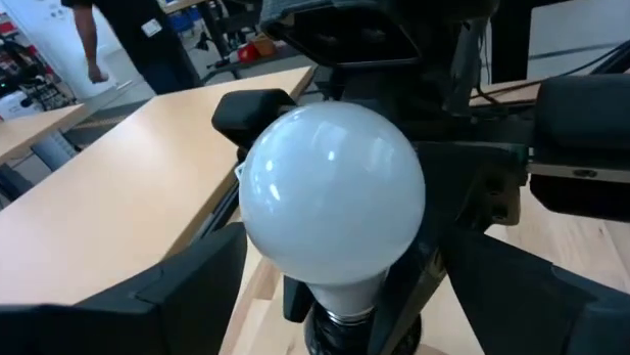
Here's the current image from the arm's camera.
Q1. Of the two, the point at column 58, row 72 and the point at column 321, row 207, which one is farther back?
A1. The point at column 58, row 72.

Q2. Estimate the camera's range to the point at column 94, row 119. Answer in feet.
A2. 13.3 ft.

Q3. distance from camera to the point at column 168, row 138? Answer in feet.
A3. 3.2 ft.

